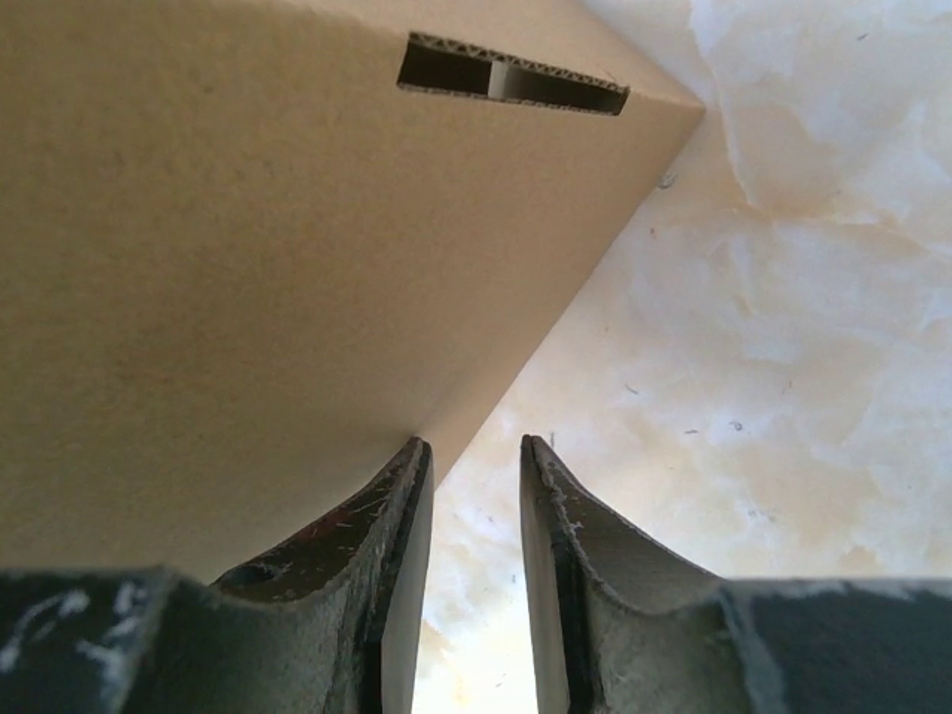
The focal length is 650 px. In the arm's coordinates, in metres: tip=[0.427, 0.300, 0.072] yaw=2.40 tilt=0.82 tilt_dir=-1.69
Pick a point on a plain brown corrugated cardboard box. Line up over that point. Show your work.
Plain brown corrugated cardboard box: at (231, 289)
Spot straight below the gripper: (568, 398)
Offset right in the image ≈ 0.008 m (measured in the arm's xy plane; from this camera angle, the point appears left of the landing spot)
Offset up in the image ≈ 0.044 m
Image right, in the arm's axes = (cos(yaw), sin(yaw)) = (cos(2.40), sin(2.40)) = (-0.737, 0.675)
Image up, in the arm's axes = (-sin(yaw), cos(yaw)) = (-0.675, -0.737)
Move = offset right × image right + offset up × image up = 0.008 × (-0.737, 0.675) + 0.044 × (-0.675, -0.737) = (-0.036, -0.027) m
New position = tip + move = (0.427, 0.300) + (-0.036, -0.027) = (0.391, 0.273) m
Distance to move = √((-0.036)² + (-0.027)²) = 0.045 m
Lined up before the move (within 0.02 m)? 0.045 ≥ 0.02, so no
